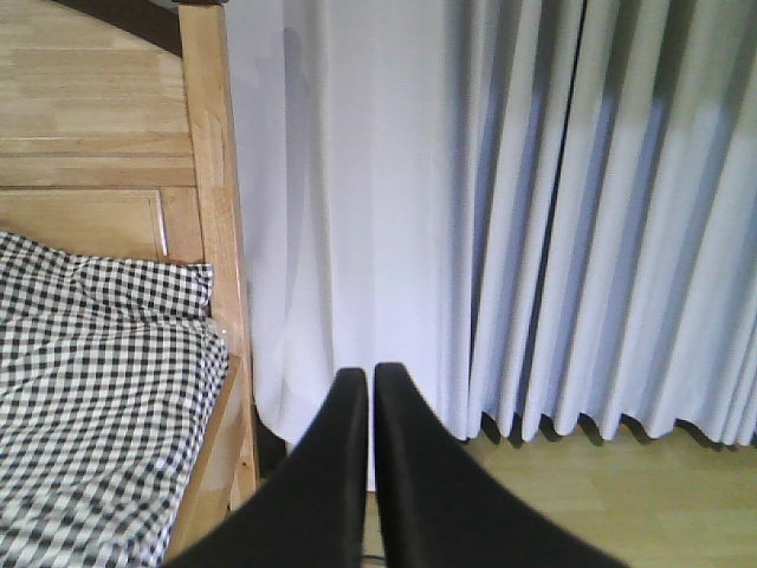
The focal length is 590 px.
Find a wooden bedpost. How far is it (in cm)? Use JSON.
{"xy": [204, 23], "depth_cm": 90.8}
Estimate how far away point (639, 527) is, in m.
1.28
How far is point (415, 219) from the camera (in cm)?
115.1
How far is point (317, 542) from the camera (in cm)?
6.2
